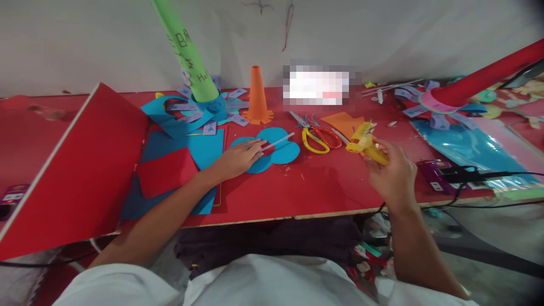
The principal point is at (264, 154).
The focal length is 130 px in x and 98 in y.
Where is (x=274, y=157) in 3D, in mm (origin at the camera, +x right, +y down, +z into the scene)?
(27, 9, 355)

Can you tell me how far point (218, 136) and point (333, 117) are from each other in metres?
0.38

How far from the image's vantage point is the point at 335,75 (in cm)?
55.4

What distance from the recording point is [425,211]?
1.04 meters

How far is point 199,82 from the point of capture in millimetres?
329

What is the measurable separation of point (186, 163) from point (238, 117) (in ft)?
0.77

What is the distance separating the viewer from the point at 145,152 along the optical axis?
1.235ft

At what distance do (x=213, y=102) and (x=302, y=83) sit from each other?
433mm

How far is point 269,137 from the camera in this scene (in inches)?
15.24

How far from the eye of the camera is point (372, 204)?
0.33m

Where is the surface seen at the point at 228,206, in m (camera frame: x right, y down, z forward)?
(-0.083, 0.159, 0.313)

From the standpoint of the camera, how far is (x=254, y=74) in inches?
10.54

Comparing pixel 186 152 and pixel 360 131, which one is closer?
pixel 360 131

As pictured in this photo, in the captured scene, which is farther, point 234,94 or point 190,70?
point 234,94

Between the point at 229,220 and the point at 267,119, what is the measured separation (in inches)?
14.78

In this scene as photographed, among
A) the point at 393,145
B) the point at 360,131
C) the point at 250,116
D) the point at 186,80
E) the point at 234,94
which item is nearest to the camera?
the point at 393,145

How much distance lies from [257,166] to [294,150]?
0.11 metres

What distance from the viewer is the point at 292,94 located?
614mm

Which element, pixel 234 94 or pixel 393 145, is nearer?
pixel 393 145

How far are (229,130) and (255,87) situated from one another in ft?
0.57

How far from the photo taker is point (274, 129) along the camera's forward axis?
38.9cm

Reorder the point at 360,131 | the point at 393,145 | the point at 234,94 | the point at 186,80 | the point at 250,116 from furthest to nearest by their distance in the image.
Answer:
the point at 234,94 → the point at 250,116 → the point at 186,80 → the point at 360,131 → the point at 393,145

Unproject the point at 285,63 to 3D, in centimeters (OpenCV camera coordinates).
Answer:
(6.5, -36.5, 40.9)
